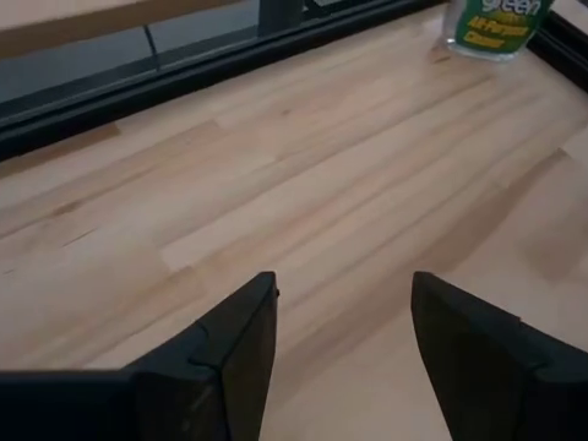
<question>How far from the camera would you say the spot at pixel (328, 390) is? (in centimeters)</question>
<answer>26.5 cm</answer>
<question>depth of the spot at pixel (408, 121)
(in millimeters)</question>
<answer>410 mm</answer>
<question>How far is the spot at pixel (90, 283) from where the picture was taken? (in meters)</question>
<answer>0.285 m</answer>
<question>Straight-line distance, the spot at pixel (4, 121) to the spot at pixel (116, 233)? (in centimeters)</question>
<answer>12.8 cm</answer>
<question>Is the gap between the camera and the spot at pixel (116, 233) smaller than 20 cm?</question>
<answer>no</answer>
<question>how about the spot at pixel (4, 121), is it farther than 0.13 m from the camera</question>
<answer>yes</answer>
